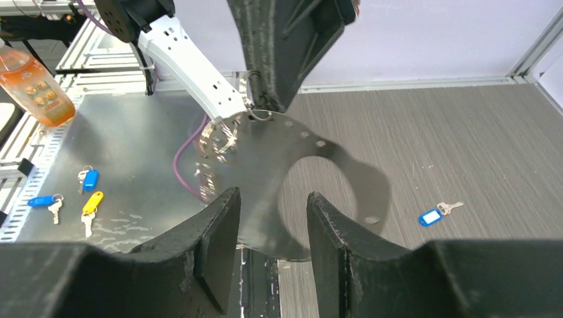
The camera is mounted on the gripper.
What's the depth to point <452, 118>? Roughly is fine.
about 68 centimeters
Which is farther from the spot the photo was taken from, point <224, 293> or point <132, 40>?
point <132, 40>
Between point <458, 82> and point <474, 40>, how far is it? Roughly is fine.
about 11 centimeters
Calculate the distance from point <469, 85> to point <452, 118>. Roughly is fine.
about 15 centimeters
